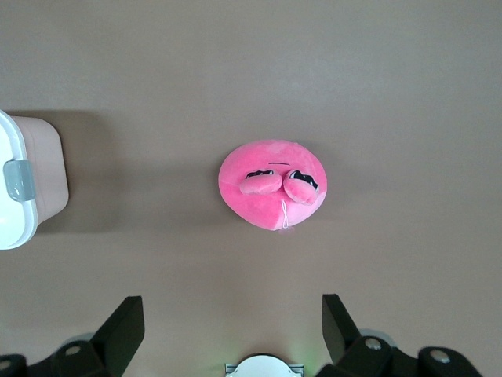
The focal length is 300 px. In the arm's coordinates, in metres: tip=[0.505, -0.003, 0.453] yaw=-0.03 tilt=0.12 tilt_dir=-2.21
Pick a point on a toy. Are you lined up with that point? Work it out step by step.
Toy: at (272, 182)
Going straight down, the gripper lands at: (256, 190)
Gap right in the image: about 0.022 m
Gap up in the image: about 0.011 m
Image right, in the arm's axes = (cos(yaw), sin(yaw)) = (cos(-0.03), sin(-0.03)) = (1.000, -0.030)
Image up, in the arm's axes = (-sin(yaw), cos(yaw)) = (0.030, 1.000)
Move = gap right * image right + gap up * image up = 0.022 * (1.000, -0.030) + 0.011 * (0.030, 1.000) = (0.022, 0.010) m
Target = tip + move = (0.505, -0.003) + (0.022, 0.010) = (0.527, 0.007) m
Distance to move = sqrt(0.022^2 + 0.010^2) = 0.024 m
Lined up (within 0.02 m)? 0.024 >= 0.02, so no
